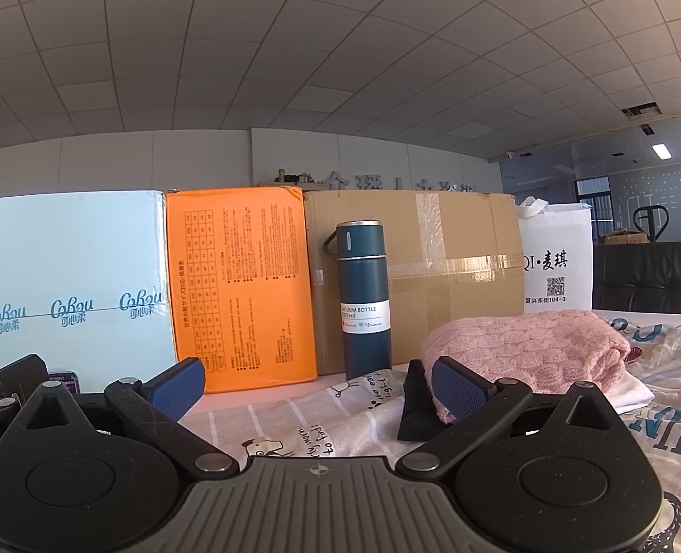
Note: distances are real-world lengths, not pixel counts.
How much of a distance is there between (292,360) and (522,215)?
543 mm

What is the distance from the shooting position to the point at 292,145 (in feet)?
13.743

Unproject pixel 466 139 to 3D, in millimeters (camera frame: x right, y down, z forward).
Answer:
(1910, -2033, 4758)

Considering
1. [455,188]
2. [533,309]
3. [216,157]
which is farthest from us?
[455,188]

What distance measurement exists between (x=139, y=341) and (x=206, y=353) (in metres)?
0.110

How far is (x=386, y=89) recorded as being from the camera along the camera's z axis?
328.2cm

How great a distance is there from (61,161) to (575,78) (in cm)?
577.5

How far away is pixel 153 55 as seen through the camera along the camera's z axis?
2102 millimetres

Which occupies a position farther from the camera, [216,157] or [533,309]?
[216,157]

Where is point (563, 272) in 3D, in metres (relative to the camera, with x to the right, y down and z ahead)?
(0.500, -0.007, 0.676)

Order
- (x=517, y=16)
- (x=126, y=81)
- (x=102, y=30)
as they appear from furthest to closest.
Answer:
(x=126, y=81), (x=517, y=16), (x=102, y=30)

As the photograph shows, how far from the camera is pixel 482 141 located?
4.819 metres

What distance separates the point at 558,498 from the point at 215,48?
3.049 meters

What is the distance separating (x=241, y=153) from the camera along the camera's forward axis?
3.970m

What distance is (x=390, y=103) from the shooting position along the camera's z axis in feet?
11.846

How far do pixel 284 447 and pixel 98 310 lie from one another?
0.263 m

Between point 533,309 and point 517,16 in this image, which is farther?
point 517,16

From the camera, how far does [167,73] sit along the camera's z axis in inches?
95.77

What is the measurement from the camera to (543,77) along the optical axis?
2.748 m

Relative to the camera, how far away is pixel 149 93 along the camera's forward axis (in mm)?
2675

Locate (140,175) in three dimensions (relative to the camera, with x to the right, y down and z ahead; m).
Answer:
(-2.266, -1.164, 3.438)

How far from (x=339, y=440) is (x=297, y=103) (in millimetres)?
3793

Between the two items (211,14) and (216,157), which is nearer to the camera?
(211,14)
